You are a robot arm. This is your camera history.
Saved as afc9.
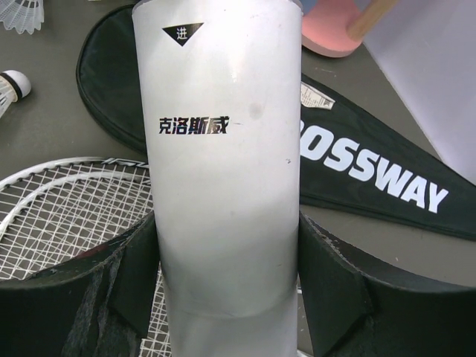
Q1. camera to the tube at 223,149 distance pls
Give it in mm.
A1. Roughly 95 mm

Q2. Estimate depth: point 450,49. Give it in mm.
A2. Roughly 485 mm

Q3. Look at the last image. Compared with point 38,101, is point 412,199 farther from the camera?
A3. Yes

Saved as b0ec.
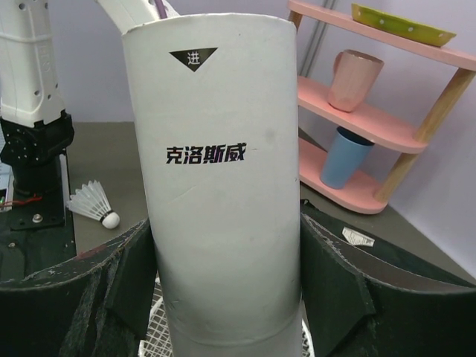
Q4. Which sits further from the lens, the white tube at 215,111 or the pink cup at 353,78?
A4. The pink cup

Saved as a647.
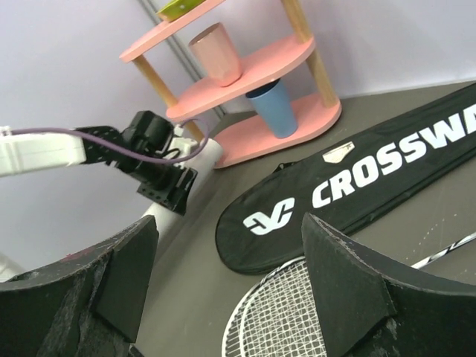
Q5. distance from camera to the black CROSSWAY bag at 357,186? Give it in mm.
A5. Roughly 512 mm

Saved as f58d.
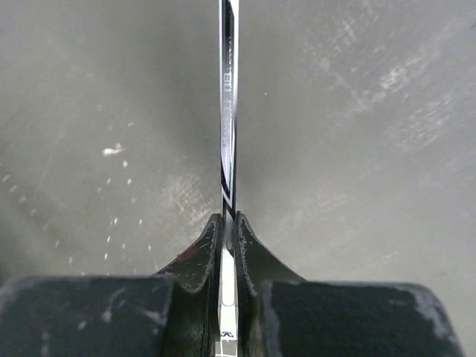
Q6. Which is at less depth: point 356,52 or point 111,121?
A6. Point 356,52

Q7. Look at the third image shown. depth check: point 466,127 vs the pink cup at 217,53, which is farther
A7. The pink cup at 217,53

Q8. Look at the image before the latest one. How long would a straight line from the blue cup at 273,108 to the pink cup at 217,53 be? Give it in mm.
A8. Roughly 162 mm

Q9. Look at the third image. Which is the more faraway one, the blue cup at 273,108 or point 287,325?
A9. The blue cup at 273,108

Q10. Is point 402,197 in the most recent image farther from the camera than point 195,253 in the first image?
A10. Yes

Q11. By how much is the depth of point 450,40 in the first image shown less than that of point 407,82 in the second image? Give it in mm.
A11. 231 mm

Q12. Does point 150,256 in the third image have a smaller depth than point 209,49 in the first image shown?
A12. No

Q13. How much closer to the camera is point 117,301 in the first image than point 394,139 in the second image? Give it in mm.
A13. 484 mm

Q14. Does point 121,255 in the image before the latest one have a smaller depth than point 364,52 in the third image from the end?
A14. Yes

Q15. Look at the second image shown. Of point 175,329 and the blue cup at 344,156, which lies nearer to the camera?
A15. Point 175,329

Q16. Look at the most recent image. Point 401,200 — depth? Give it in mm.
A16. Roughly 159 mm

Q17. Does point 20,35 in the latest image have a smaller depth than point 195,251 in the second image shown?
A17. No

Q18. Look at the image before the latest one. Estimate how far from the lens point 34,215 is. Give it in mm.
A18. Roughly 710 mm

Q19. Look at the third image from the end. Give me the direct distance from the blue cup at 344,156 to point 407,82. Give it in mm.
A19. Roughly 280 mm

